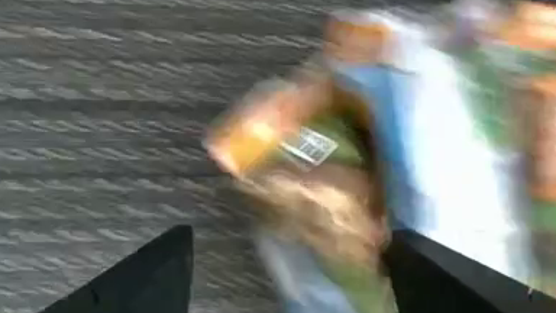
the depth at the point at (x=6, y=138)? 112 mm
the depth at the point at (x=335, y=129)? 111 mm
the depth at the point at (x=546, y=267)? 125 mm
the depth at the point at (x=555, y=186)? 124 mm
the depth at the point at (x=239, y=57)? 119 mm
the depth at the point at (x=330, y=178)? 110 mm
